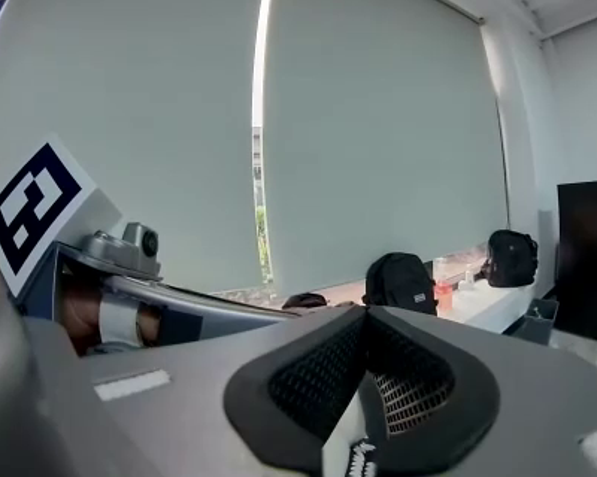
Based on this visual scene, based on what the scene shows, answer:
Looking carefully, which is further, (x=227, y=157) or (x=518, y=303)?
(x=518, y=303)

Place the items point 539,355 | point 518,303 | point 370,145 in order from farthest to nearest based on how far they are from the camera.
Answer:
point 518,303 → point 370,145 → point 539,355

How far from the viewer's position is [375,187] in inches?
38.72

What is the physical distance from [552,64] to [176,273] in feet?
11.264

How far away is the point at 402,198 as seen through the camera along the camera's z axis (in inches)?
40.21

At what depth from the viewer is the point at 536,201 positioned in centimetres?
100.4

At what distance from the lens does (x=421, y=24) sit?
87.9 centimetres

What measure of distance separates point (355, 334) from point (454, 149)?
1414 mm

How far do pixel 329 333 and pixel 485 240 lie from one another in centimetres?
168.4

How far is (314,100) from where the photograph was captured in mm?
868

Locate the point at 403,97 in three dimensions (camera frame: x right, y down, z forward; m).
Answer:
(0.517, -0.735, 0.938)

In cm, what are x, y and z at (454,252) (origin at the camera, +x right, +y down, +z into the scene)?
(91.4, 12.0, 115.2)

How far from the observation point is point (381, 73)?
896 millimetres

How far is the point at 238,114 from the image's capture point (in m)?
0.830

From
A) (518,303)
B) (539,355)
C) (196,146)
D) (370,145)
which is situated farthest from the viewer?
(518,303)

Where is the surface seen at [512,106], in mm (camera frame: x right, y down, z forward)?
(1541, -950, 983)

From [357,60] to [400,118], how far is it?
374 mm

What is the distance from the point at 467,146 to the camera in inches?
42.14

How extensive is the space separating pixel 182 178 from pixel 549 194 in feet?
7.841

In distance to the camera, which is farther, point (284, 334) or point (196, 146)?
point (196, 146)

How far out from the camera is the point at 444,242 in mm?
1119

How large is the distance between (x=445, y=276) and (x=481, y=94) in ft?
4.462
